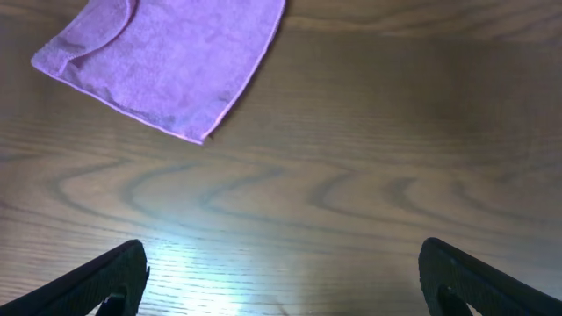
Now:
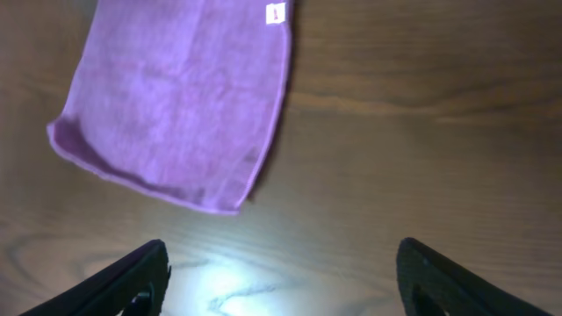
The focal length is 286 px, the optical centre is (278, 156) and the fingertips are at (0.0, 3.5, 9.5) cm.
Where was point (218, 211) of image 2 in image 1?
[186, 138]
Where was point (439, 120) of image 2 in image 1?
[382, 34]
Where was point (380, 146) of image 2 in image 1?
[338, 59]
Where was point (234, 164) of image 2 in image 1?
[207, 101]
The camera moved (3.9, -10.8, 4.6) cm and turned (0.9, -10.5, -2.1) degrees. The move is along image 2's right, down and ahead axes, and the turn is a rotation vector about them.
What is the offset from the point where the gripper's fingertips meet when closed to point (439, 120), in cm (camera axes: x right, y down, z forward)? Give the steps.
Match in image 1: (382, 34)
Lens distortion: small
Corrected for the turn = (382, 34) rotated by (-0.9, 10.5, 2.1) degrees = (450, 34)
Shift in y = 34 - 120 = -86 px
Pixels from centre = 34 - 156 = -122 px
Depth = (focal length * move down - pixels from centre * move ahead) / shift = (286 * (-10.8) - (-122) * 4.6) / (-86) = (-3088.8 - (-561.2)) / (-86) = -2527.6 / (-86) = 29.4 cm
Right of the camera = (x - centre x) * depth / focal length = (439 - 278) * 29.4 / 286 = 16.6 cm
Down from the camera = (y - centre y) * depth / focal length = (120 - 156) * 29.4 / 286 = -3.7 cm
From the fingertips = (right, down, depth) - fingertips = (16.6, -3.7, 29.4) - (0.0, 3.5, 9.5) = (16.6, -7.2, 19.9) cm
Between the fingers? no
